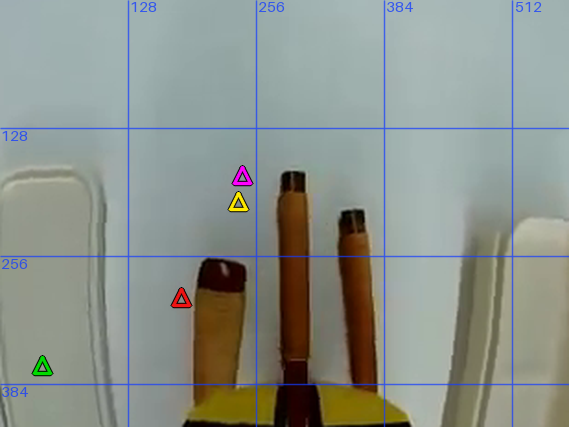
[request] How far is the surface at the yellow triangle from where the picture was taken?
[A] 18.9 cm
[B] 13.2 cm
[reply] [B] 13.2 cm
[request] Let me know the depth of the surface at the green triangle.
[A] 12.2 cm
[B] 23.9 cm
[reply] [A] 12.2 cm
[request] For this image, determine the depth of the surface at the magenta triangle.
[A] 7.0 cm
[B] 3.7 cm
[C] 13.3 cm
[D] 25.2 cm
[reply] [C] 13.3 cm
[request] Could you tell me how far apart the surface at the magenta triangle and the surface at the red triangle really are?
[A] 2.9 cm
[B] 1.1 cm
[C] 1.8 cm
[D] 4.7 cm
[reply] [D] 4.7 cm
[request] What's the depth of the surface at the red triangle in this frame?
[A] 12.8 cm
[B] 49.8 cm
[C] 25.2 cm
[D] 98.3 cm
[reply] [A] 12.8 cm
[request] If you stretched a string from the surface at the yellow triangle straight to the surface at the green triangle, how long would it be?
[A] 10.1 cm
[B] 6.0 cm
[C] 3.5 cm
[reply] [A] 10.1 cm
